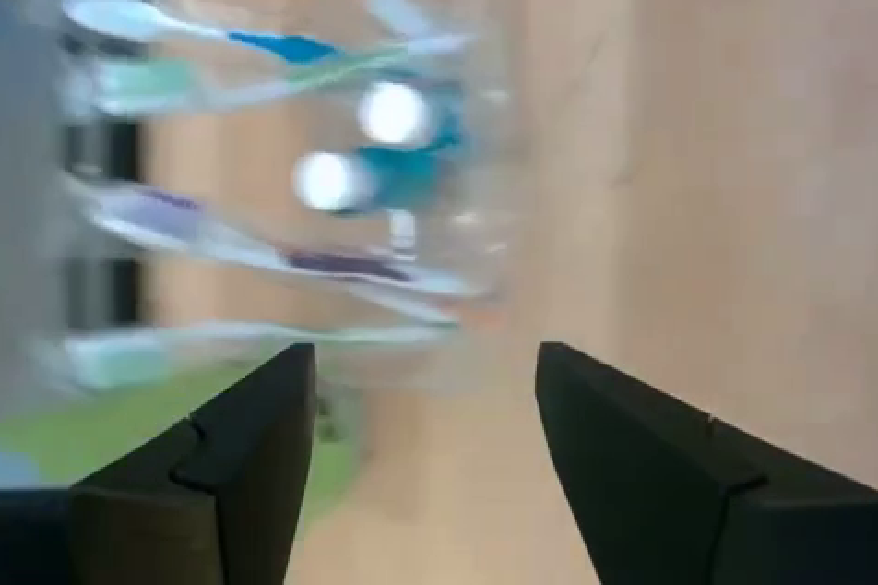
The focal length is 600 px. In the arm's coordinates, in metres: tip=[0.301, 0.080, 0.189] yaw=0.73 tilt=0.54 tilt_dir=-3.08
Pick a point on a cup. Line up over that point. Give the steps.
Cup: at (364, 163)
Going straight down, the gripper lands at: (564, 291)
Error right in the picture ≈ -0.061 m
Error up in the picture ≈ 0.053 m
Picture right, in the arm's axes = (cos(yaw), sin(yaw)) = (cos(0.73), sin(0.73)) = (0.745, 0.667)
Picture up, in the arm's axes = (-sin(yaw), cos(yaw)) = (-0.667, 0.745)
Move = error right × picture right + error up × picture up = -0.061 × (0.745, 0.667) + 0.053 × (-0.667, 0.745) = (-0.081, -0.001) m
Target = tip + move = (0.301, 0.080) + (-0.081, -0.001) = (0.220, 0.079) m
Length of the move = √((-0.081)² + (-0.001)²) = 0.081 m
Lined up already (within 0.02 m)? 0.081 ≥ 0.02, so no
